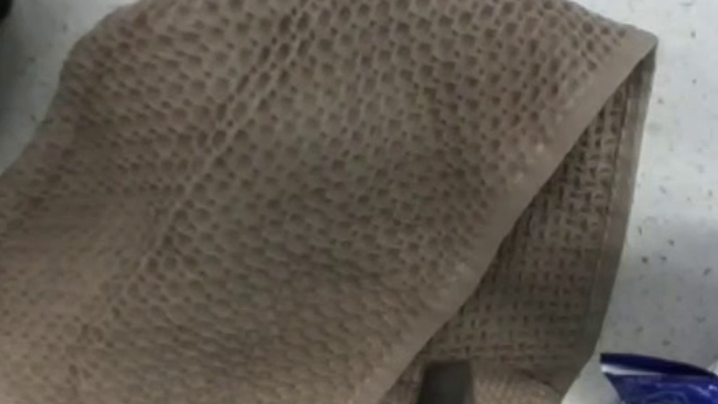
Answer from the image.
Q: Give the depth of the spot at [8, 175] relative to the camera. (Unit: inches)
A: The camera is 11 inches from the spot at [8, 175].
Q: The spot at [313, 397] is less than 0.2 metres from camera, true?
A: No
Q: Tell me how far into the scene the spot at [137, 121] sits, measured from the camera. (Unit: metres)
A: 0.27 metres, roughly.
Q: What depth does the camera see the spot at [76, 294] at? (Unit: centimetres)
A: 28 centimetres.
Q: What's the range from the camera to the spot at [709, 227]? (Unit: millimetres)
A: Estimated at 297 millimetres.
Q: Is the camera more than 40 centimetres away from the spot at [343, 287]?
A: No
